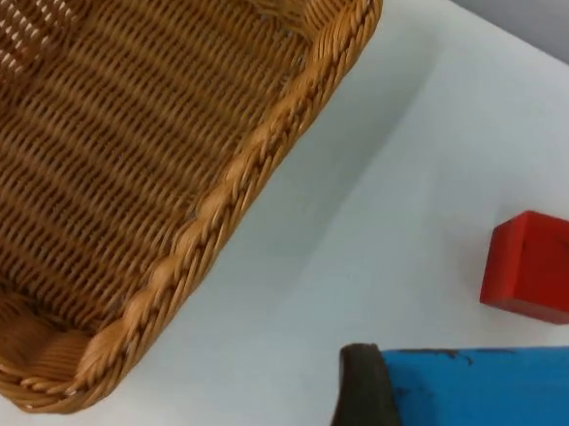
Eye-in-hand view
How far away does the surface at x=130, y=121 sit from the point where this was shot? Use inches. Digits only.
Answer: 14.4
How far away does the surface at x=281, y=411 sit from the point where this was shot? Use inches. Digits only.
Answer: 13.4
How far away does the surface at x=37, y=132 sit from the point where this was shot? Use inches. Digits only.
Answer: 14.2
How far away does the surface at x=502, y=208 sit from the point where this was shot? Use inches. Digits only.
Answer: 14.7
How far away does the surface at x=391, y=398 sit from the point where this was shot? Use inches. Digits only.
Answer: 3.7
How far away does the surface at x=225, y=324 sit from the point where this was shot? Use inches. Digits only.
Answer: 13.8
